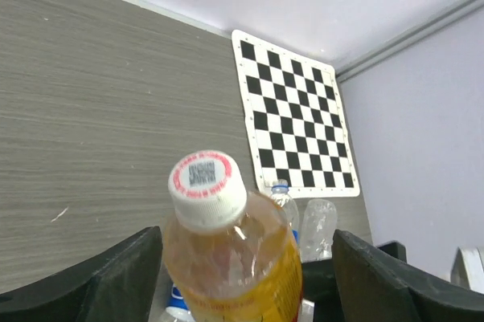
1. If you cropped rows off the bottom of the photo one at a time, which of the orange bottle at (231, 252) or the white cap at (207, 190) would disappear first?
the orange bottle
2. Which of the orange bottle at (231, 252) or the white cap at (207, 190) has the larger y coordinate if y increases downward in the image?
the orange bottle
